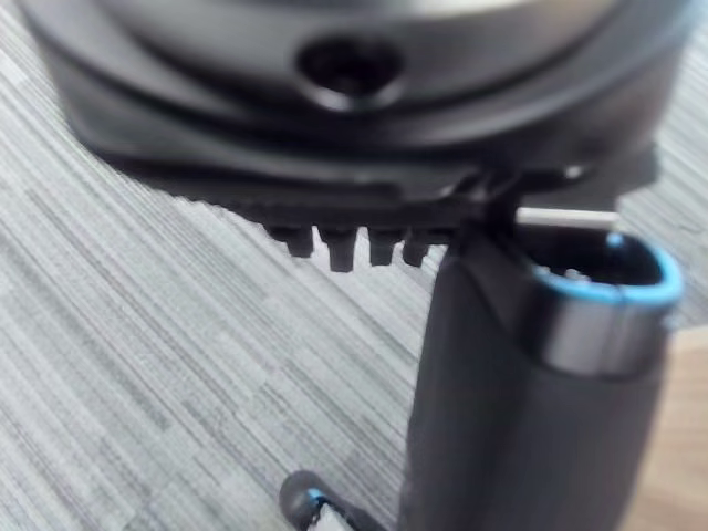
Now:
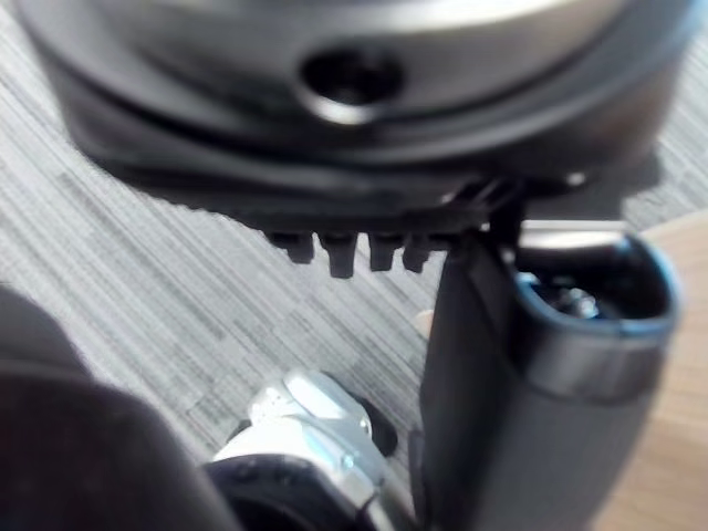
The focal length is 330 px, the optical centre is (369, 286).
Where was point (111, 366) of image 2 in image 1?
[14, 473]
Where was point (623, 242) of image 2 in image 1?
moved
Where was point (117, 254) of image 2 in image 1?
[38, 317]
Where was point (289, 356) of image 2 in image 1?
[257, 451]
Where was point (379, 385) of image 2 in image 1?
[383, 487]
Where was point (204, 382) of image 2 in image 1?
[137, 494]
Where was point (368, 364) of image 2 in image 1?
[367, 456]
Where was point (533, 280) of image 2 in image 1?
moved
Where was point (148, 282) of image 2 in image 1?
[74, 353]
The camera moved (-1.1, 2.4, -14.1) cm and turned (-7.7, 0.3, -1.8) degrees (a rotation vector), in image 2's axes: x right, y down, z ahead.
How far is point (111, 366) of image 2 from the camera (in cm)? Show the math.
Same point in image 1: (14, 473)
Lens distortion: too large to triangulate
Estimated depth ≈ 56.7 cm
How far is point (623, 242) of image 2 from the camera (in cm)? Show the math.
Same point in image 1: it moved, so can't triangulate
Estimated depth ≈ 4.6 cm
